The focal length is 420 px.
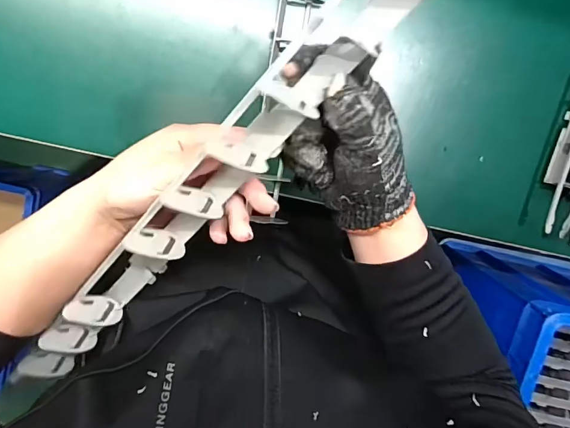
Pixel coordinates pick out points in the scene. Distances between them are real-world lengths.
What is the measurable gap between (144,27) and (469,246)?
0.657 m

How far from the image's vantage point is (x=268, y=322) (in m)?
0.272

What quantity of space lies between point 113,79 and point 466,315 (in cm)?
40.0

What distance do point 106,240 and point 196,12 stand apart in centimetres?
25.3

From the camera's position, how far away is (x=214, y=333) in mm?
261

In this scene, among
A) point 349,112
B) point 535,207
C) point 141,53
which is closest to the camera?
point 349,112

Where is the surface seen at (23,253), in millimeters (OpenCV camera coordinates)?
(-189, 27, 301)

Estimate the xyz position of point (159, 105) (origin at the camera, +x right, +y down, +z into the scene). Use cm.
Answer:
(-13.4, -11.7, 42.6)

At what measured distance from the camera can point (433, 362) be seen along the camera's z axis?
0.343 metres

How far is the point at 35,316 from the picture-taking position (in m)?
0.315

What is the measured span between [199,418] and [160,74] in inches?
12.95

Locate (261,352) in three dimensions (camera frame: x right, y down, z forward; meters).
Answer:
(-0.014, 0.079, 0.255)

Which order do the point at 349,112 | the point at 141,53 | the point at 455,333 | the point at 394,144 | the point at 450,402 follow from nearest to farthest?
the point at 349,112
the point at 394,144
the point at 450,402
the point at 455,333
the point at 141,53

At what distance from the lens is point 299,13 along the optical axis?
1.370ft

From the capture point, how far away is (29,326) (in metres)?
0.314

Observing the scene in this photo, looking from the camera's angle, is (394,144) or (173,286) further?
(173,286)

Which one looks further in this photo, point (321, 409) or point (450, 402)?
point (450, 402)

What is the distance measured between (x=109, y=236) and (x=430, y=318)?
251 mm

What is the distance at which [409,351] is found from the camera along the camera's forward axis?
13.31 inches

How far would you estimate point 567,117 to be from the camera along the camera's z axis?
461 mm

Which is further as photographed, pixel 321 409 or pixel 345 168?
pixel 345 168

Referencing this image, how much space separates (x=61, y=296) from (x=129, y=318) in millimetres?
55

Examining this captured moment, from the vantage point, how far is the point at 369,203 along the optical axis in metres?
0.279
